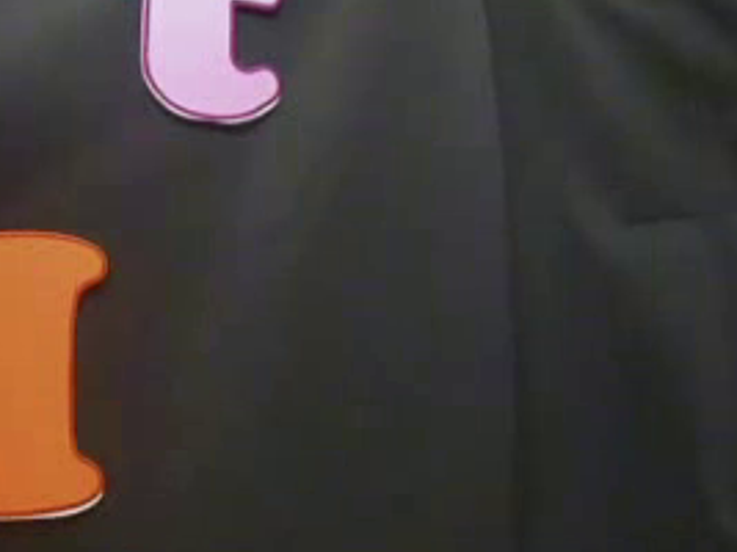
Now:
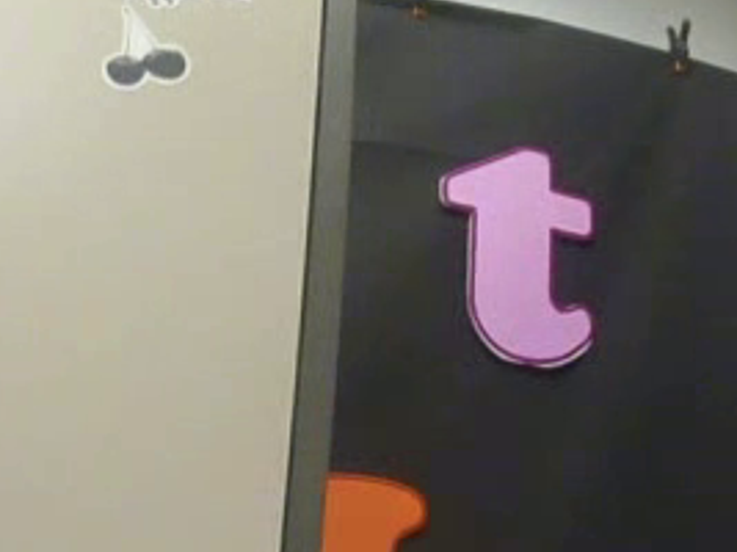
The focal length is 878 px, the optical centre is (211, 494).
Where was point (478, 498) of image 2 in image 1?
[164, 250]
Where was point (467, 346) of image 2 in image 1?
[144, 107]
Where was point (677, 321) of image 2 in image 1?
[374, 81]
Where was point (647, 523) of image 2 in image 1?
[346, 276]
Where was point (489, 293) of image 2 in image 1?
[166, 59]
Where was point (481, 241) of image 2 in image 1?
[157, 13]
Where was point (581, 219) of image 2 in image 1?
out of view
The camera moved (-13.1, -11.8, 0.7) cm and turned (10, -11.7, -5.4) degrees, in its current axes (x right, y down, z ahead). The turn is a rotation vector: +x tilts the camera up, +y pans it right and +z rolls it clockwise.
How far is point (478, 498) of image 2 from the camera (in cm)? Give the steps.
In image 1: (164, 250)
Lens distortion: too large to triangulate
Estimated depth ~ 86.5 cm
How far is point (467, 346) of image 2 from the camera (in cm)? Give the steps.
In image 1: (144, 107)
Lens distortion: too large to triangulate
Estimated depth ~ 87.8 cm
